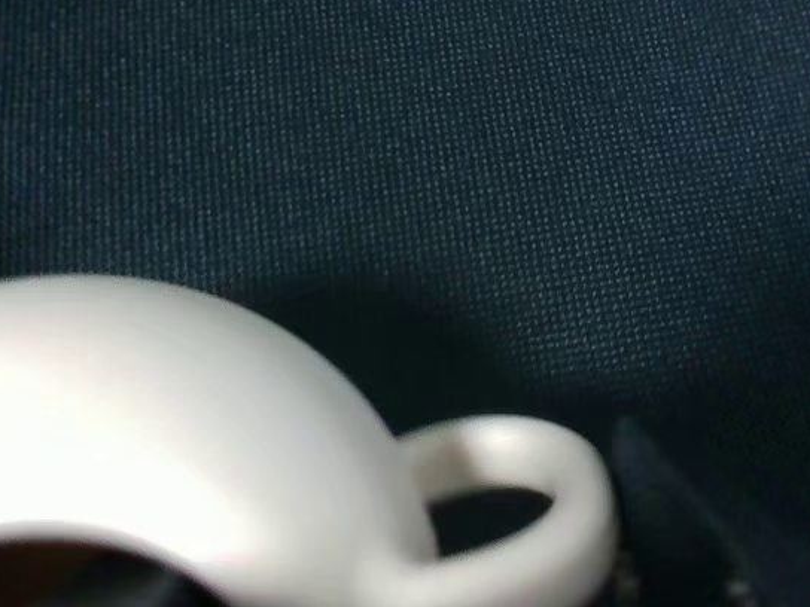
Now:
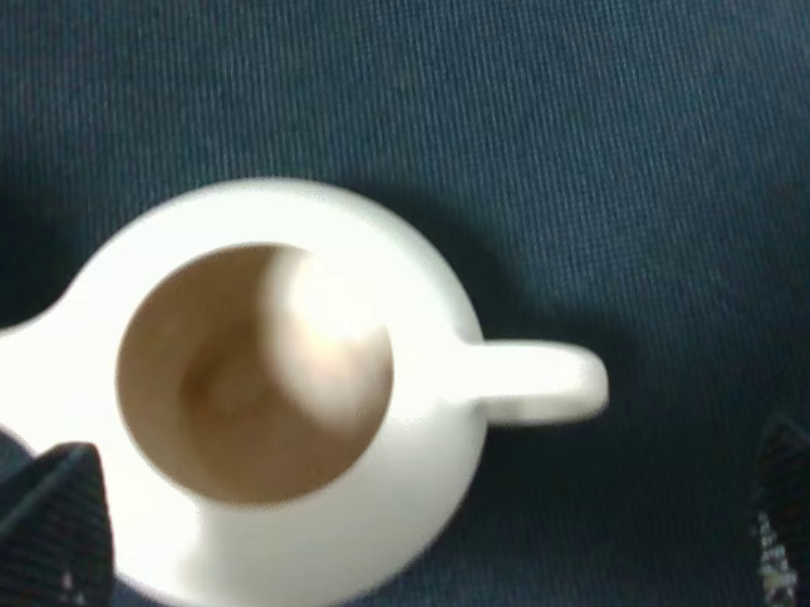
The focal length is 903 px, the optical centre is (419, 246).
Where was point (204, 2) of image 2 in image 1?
[183, 38]
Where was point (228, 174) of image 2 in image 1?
[204, 239]
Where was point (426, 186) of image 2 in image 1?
[441, 252]
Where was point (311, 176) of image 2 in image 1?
[303, 239]
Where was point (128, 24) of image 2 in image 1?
[93, 63]
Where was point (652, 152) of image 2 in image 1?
[711, 213]
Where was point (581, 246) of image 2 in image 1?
[629, 325]
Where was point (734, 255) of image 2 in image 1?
out of view
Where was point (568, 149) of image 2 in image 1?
[610, 208]
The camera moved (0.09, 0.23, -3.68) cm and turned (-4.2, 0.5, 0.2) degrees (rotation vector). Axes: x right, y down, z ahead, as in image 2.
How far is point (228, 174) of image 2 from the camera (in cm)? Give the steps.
In image 1: (204, 239)
Lens distortion: small
Without the rotation = (204, 239) rotated by (4.2, -0.5, -0.2) degrees = (195, 173)
Parallax in x = 195 - 228 = -33 px
Pixels from centre = 195 - 419 = -224 px
Depth = (focal length × move right - pixels from centre × move ahead) / parallax = (903 × 0.09 - (-224) × (-3.68)) / (-33) = (81.27 - 824.32) / (-33) = -743.05 / (-33) = 22.5 cm
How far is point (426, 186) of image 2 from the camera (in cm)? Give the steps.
In image 1: (441, 252)
Lens distortion: small
Without the rotation = (441, 252) rotated by (4.2, -0.5, -0.2) degrees = (433, 186)
Parallax in x = 433 - 426 = 7 px, too small to triangulate
Depth ≈ 21.8 cm
